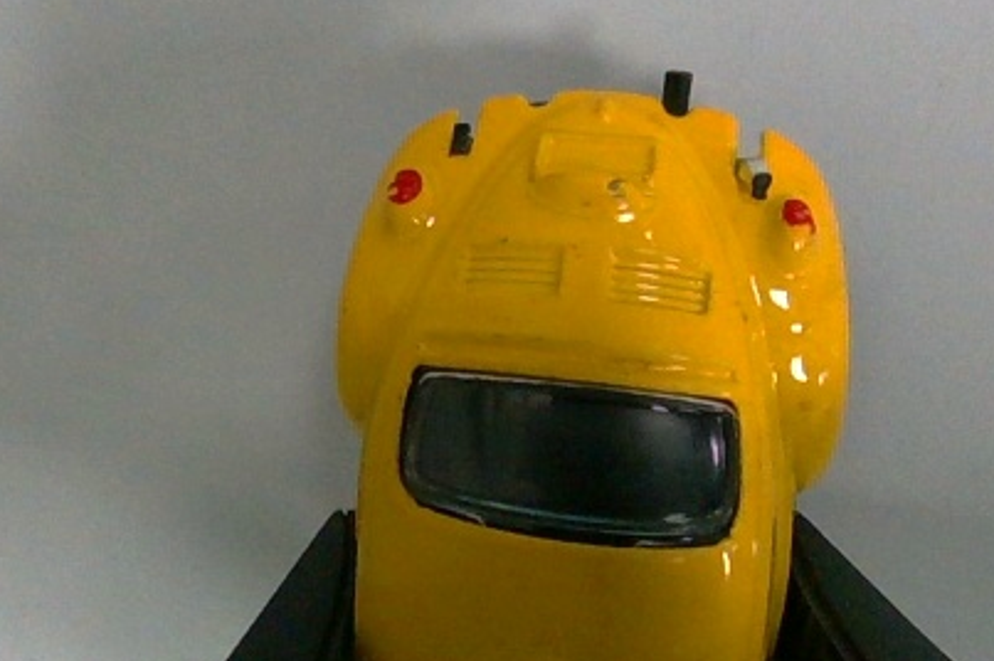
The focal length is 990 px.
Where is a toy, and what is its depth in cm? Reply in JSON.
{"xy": [578, 521], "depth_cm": 7.4}
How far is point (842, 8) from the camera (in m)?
0.10
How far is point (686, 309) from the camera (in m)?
0.08
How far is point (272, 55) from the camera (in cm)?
11.5
